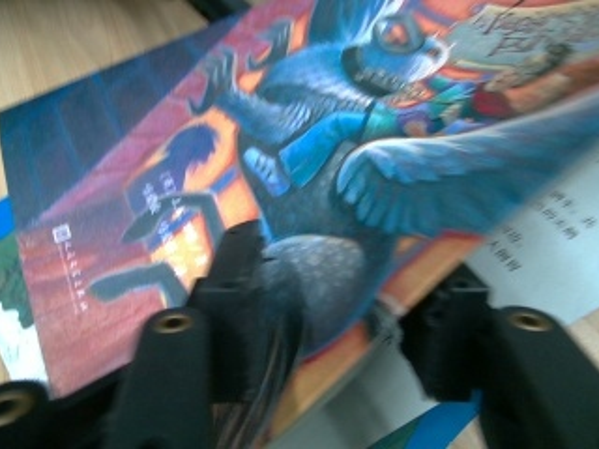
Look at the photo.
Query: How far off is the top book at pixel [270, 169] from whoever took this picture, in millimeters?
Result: 113 mm
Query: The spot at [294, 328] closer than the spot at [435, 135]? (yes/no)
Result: Yes
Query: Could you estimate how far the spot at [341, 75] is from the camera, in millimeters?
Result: 137 mm
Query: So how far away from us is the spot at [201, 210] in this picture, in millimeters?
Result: 108 mm
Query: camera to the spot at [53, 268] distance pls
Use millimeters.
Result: 104 mm
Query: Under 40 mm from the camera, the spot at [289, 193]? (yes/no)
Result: No
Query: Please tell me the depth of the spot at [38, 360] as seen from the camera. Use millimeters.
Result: 101 mm
